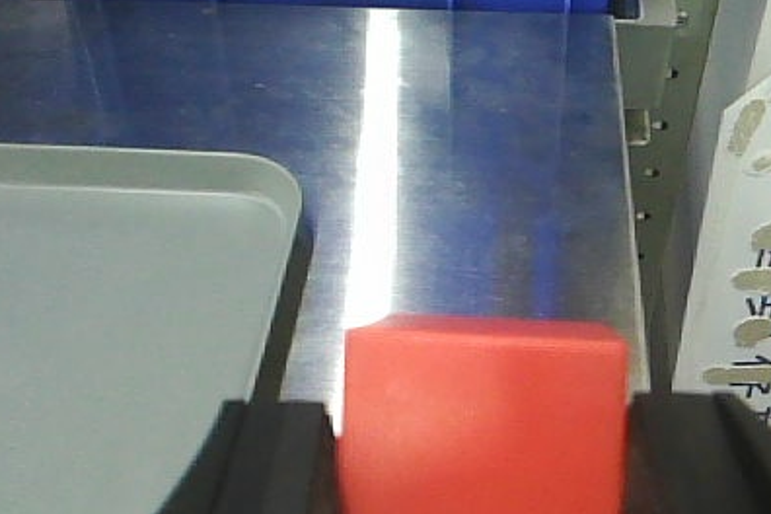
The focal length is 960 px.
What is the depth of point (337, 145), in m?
0.46
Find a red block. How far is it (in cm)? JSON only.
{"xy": [483, 423], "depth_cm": 10.8}
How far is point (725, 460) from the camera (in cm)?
10.2
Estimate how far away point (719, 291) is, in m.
0.96
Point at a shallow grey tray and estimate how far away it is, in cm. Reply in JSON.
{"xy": [63, 306], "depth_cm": 37.1}
